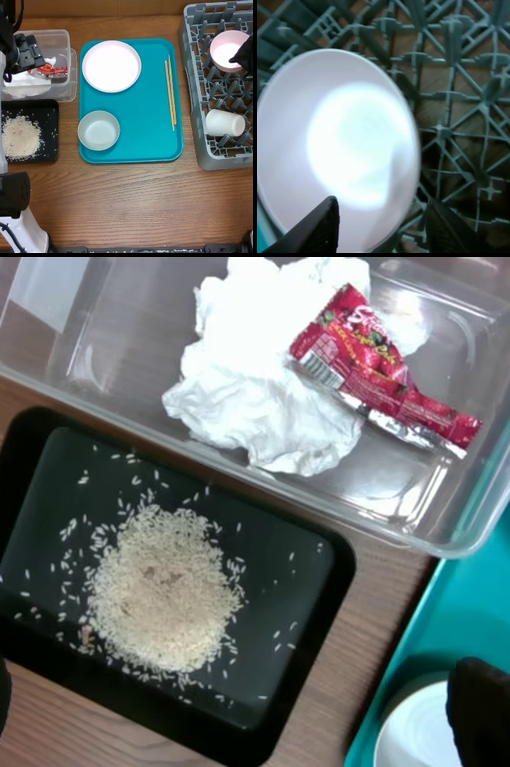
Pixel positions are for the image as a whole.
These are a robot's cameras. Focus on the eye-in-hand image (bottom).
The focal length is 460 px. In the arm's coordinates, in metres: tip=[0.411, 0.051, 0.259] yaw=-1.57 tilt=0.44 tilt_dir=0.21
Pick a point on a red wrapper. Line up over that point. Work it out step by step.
Red wrapper: at (379, 371)
Going straight down, the gripper lands at: (262, 549)
Error right in the image ≈ 0.078 m
Error up in the image ≈ 0.127 m
Image right, in the arm's axes = (cos(yaw), sin(yaw)) = (cos(-1.57), sin(-1.57)) = (0.001, -1.000)
Image up, in the arm's axes = (-sin(yaw), cos(yaw)) = (1.000, 0.001)
Move = error right × image right + error up × image up = 0.078 × (0.001, -1.000) + 0.127 × (1.000, 0.001) = (0.127, -0.078) m
Goal = tip + move = (0.411, 0.051) + (0.127, -0.078) = (0.538, -0.027) m
Distance to move = √(0.127² + (-0.078)²) = 0.149 m
Lined up before moving (within 0.02 m)? 0.149 ≥ 0.02, so no
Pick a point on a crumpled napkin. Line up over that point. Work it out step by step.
Crumpled napkin: at (244, 384)
Going straight down, the gripper lands at: (262, 549)
Error right in the image ≈ -0.015 m
Error up in the image ≈ 0.122 m
Image right, in the arm's axes = (cos(yaw), sin(yaw)) = (cos(-1.57), sin(-1.57)) = (0.001, -1.000)
Image up, in the arm's axes = (-sin(yaw), cos(yaw)) = (1.000, 0.001)
Move = error right × image right + error up × image up = -0.015 × (0.001, -1.000) + 0.122 × (1.000, 0.001) = (0.122, 0.015) m
Goal = tip + move = (0.411, 0.051) + (0.122, 0.015) = (0.533, 0.066) m
Distance to move = √(0.122² + 0.015²) = 0.123 m
Lined up before moving (within 0.02 m)? 0.123 ≥ 0.02, so no
